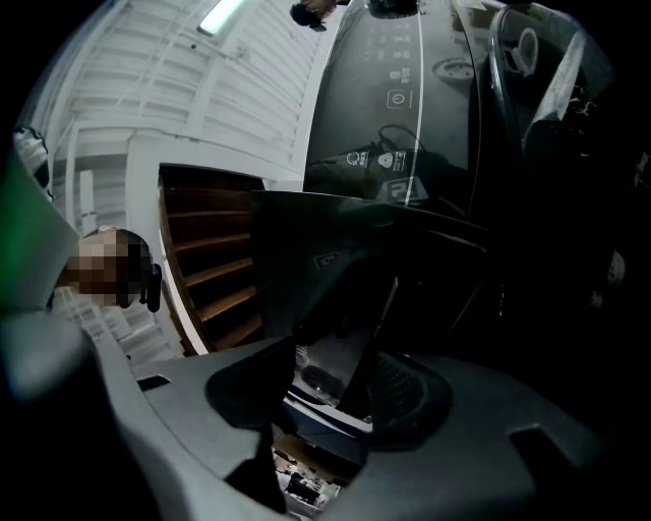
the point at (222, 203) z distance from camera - 4.8 ft
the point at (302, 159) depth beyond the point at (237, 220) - 3.1 ft
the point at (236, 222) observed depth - 5.1 ft
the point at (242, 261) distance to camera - 5.0 ft
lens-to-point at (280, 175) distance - 7.0 ft
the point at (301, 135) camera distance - 7.9 ft
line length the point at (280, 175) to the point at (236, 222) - 3.6 ft
